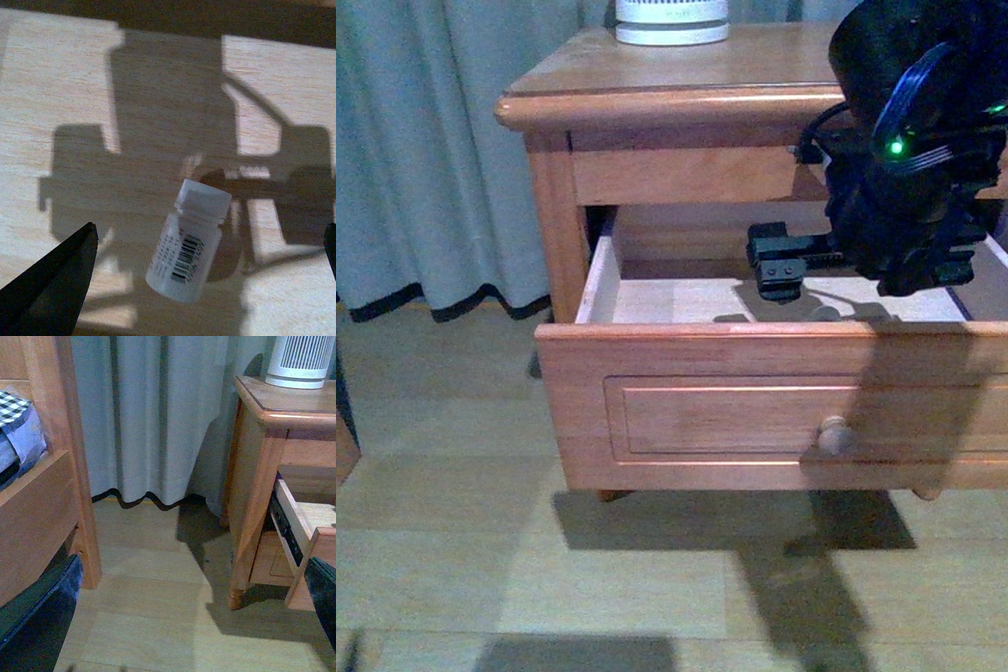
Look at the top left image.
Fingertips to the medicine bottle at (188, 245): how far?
About 2.7 cm straight-line.

